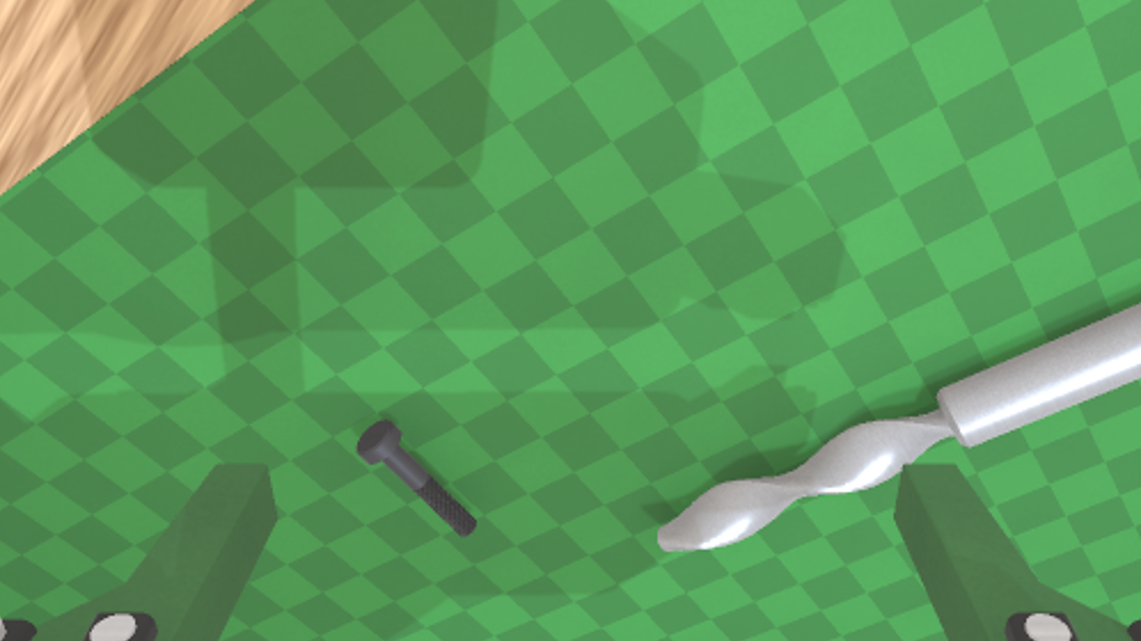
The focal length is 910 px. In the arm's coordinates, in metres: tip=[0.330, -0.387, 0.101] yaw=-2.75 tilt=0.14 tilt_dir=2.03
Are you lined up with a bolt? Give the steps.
Bolt: at (413, 472)
Going straight down, the gripper lands at: (585, 306)
Offset right in the picture ≈ -0.037 m
Offset up in the picture ≈ -0.038 m
Picture right, in the arm's axes = (cos(yaw), sin(yaw)) = (cos(-2.75), sin(-2.75)) = (-0.924, -0.382)
Picture up, in the arm's axes = (-sin(yaw), cos(yaw)) = (0.382, -0.924)
Move = offset right * picture right + offset up * picture up = -0.037 * (-0.924, -0.382) + (-0.038) * (0.382, -0.924) = (0.020, 0.049) m
Goal = tip + move = (0.330, -0.387) + (0.020, 0.049) = (0.350, -0.338) m
Length of the move = sqrt(0.020^2 + 0.049^2) = 0.053 m
Lined up (within 0.02 m)? 0.053 >= 0.02, so no
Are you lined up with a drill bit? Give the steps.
Drill bit: at (974, 410)
Going straight down, the gripper lands at: (585, 306)
Offset right in the picture ≈ 0.076 m
Offset up in the picture ≈ -0.018 m
Picture right, in the arm's axes = (cos(yaw), sin(yaw)) = (cos(-2.75), sin(-2.75)) = (-0.924, -0.382)
Picture up, in the arm's axes = (-sin(yaw), cos(yaw)) = (0.382, -0.924)
Move = offset right * picture right + offset up * picture up = 0.076 * (-0.924, -0.382) + (-0.018) * (0.382, -0.924) = (-0.077, -0.012) m
Goal = tip + move = (0.330, -0.387) + (-0.077, -0.012) = (0.253, -0.399) m
Length of the move = sqrt((-0.077)^2 + (-0.012)^2) = 0.078 m
Lined up (within 0.02 m)? 0.078 >= 0.02, so no
